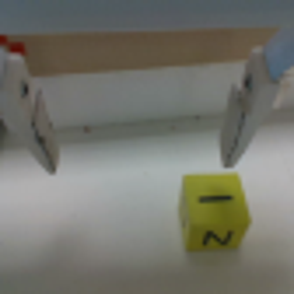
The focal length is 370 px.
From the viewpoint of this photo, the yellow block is 20.3 centimeters away.
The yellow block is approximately 3.6 centimeters in width.
